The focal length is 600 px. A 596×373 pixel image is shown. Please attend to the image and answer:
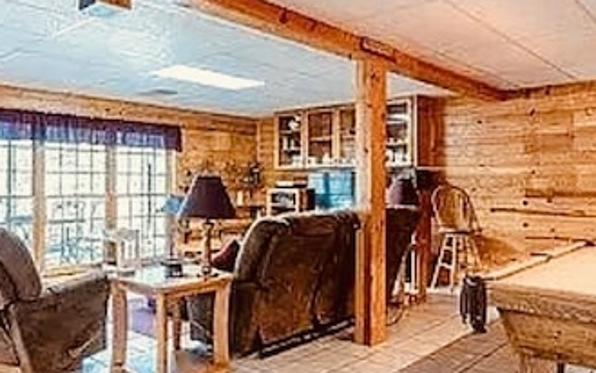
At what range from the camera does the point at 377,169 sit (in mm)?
4671

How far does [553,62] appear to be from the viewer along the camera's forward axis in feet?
17.3

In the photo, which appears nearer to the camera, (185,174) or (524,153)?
(524,153)

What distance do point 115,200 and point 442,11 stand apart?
16.9ft

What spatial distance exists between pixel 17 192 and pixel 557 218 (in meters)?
5.86

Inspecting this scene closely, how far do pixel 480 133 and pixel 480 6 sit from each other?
342 cm

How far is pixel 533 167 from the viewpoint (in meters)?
6.52

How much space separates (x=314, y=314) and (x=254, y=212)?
14.2 feet

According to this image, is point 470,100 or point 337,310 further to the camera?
point 470,100

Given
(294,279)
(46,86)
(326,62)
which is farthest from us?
(46,86)

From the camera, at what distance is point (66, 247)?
23.4ft

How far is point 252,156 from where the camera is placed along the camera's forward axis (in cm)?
922

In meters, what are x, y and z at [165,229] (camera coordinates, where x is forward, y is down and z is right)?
(8.15, 0.57, -1.78)

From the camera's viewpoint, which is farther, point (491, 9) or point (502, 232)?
point (502, 232)

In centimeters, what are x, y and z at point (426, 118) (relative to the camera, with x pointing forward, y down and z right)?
(718, -82, 153)

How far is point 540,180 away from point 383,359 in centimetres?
323

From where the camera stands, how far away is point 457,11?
3782 mm

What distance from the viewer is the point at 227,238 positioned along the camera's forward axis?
8.00m

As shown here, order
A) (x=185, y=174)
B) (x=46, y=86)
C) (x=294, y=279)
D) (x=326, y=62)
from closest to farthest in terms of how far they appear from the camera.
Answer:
1. (x=294, y=279)
2. (x=326, y=62)
3. (x=46, y=86)
4. (x=185, y=174)

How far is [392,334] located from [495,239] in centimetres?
243

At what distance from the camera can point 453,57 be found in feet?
16.6

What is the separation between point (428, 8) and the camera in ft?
12.2

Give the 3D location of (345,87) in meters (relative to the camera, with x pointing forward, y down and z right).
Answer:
(6.66, -1.10, 0.52)
